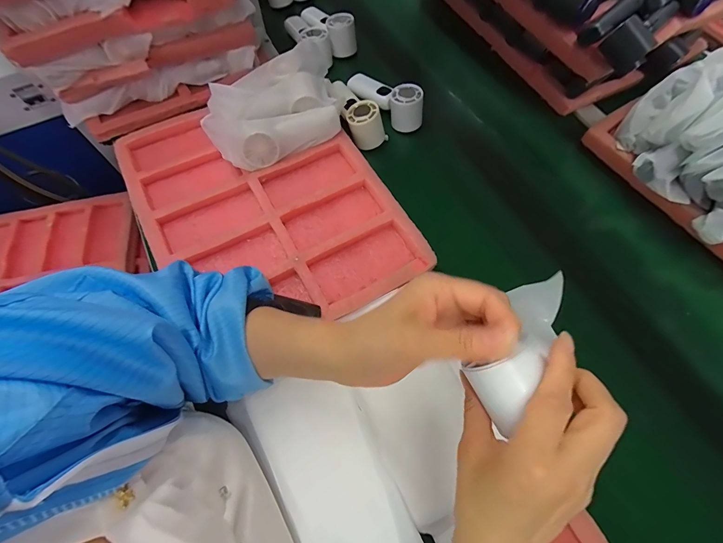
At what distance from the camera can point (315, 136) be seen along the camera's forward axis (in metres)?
0.529

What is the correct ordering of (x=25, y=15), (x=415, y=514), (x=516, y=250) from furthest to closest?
1. (x=516, y=250)
2. (x=25, y=15)
3. (x=415, y=514)

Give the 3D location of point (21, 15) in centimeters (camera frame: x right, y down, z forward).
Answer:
(-45.8, -34.5, 45.9)

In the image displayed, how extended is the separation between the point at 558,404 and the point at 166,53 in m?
0.711

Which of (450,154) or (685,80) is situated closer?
(685,80)

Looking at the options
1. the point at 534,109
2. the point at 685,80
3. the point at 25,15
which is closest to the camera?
the point at 25,15

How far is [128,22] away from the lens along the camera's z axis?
49.1 centimetres

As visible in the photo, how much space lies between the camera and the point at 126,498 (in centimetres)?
19.9

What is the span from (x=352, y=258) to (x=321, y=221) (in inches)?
3.01

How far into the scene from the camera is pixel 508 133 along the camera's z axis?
0.714 metres

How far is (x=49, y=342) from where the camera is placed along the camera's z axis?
20.1 cm

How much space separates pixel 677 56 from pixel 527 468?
2.523 ft

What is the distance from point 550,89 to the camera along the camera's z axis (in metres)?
0.620

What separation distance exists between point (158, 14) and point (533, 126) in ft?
2.188

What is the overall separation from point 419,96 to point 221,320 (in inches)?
18.48

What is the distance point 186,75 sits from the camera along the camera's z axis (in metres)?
0.607

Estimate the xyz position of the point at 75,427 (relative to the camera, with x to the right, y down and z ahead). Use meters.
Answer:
(-0.149, 0.081, 0.177)

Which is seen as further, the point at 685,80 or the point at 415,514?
the point at 685,80

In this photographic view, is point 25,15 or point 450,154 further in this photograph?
point 450,154

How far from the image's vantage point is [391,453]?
1.166 feet

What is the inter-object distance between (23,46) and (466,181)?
74.7 centimetres

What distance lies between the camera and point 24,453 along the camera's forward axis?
6.16 inches

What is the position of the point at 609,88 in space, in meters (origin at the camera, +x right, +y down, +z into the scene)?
(0.436, -0.322, 0.599)
